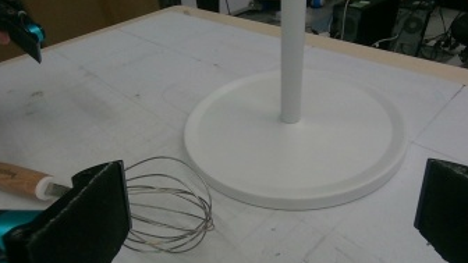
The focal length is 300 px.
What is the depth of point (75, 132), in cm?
33.6
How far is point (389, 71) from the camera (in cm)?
36.9
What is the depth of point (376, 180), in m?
0.224
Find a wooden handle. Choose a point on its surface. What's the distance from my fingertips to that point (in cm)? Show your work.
Where the fingertips would meet: at (263, 175), depth ≈ 11.2 cm
Wooden handle: at (6, 176), depth ≈ 25.6 cm
Forward = object depth - fingertip depth = 25.6 - 11.2 = 14.4 cm
Right of the fingertips ≈ -20.7 cm
Down from the fingertips ≈ 0.9 cm
Distance = √(forward² + right² + down²) = √(14.4² + (-20.7)² + 0.9²) = 25.2 cm
